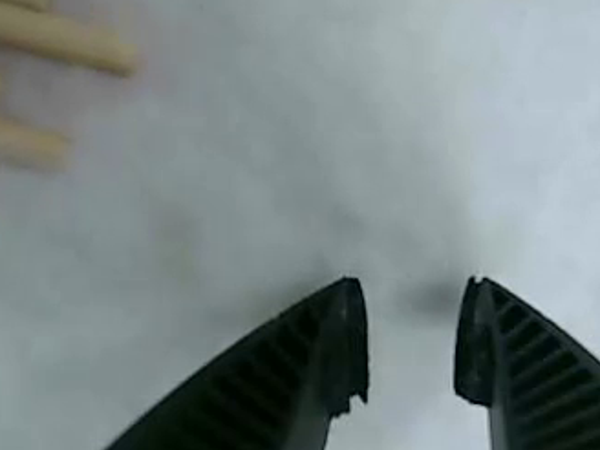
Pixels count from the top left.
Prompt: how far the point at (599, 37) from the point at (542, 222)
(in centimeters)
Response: about 3.3 cm

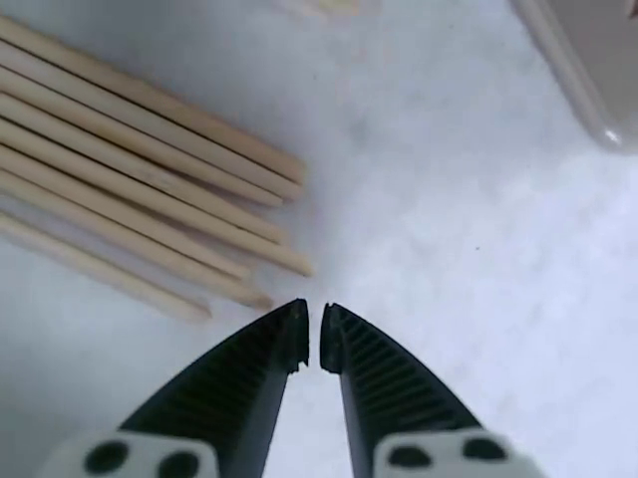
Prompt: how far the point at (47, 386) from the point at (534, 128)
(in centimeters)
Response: about 17.1 cm

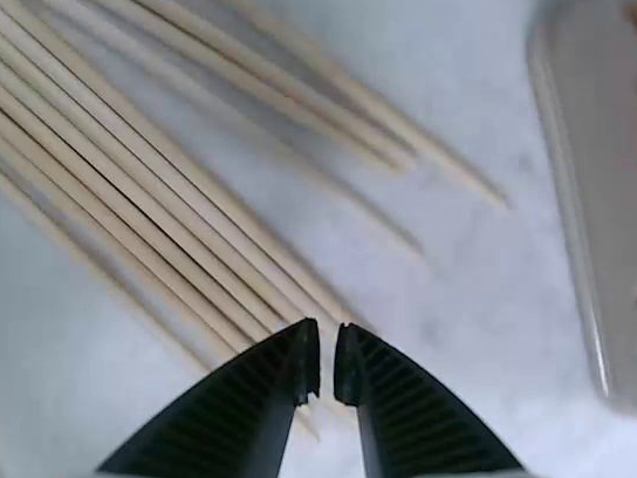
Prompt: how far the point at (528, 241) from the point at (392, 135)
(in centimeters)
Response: about 6.1 cm

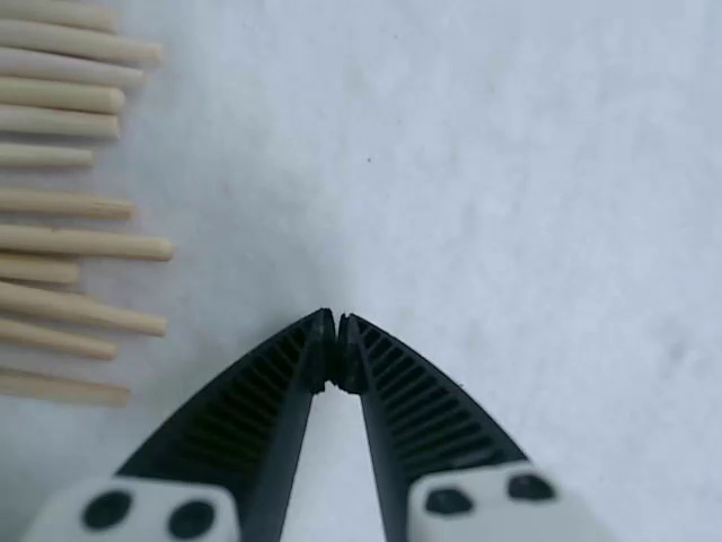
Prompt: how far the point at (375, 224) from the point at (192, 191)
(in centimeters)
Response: about 5.1 cm

